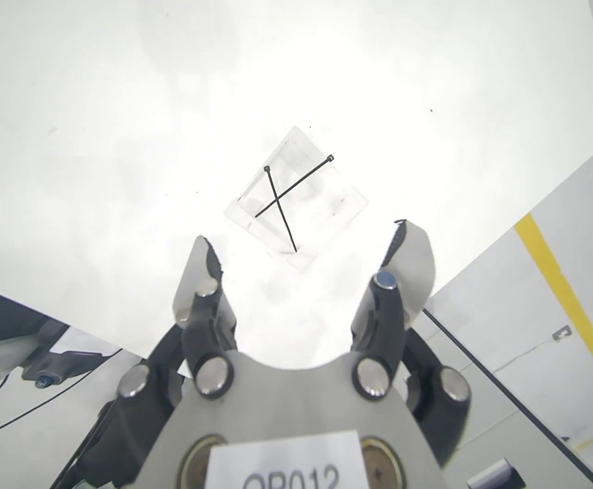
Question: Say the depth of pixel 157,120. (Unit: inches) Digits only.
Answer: 7

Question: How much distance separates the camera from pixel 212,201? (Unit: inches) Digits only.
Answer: 8

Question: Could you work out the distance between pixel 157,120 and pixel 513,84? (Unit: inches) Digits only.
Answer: 13

